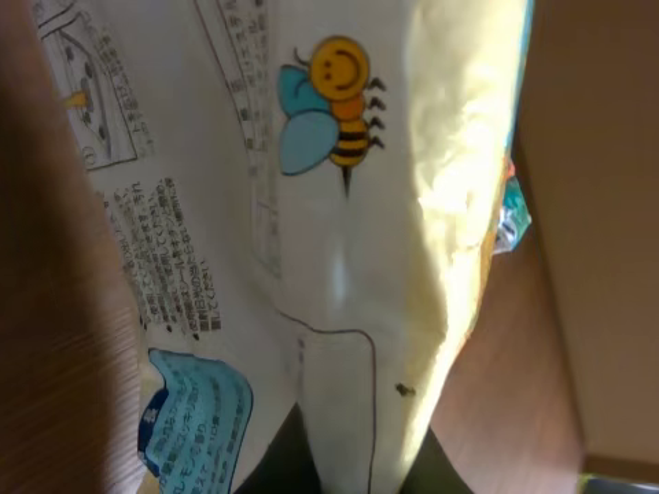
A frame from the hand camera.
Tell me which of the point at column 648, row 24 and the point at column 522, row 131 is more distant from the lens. The point at column 522, row 131
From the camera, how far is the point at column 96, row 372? 15.7 cm
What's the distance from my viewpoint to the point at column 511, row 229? 39.8 cm
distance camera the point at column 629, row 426 56.2 cm
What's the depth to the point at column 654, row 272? 47.5 cm
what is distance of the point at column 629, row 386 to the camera 54.3 cm
